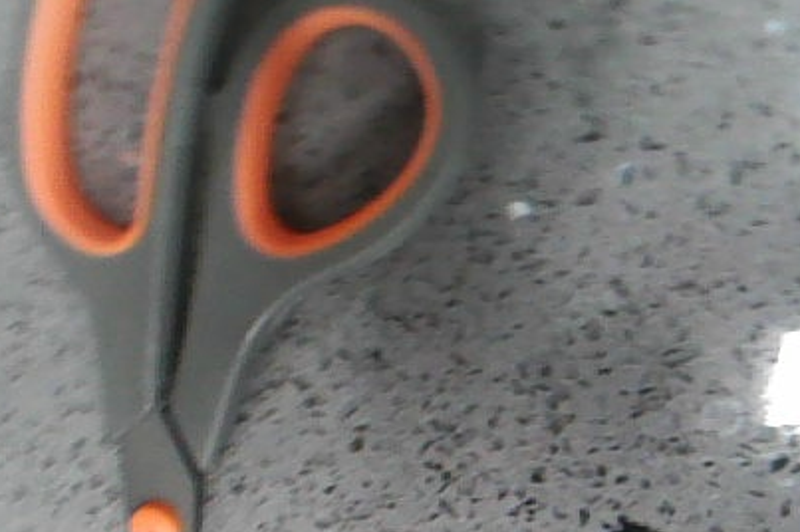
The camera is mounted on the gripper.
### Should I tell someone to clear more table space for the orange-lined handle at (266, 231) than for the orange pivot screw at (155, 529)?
yes

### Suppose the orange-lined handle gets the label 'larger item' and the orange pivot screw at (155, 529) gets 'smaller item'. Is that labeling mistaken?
no

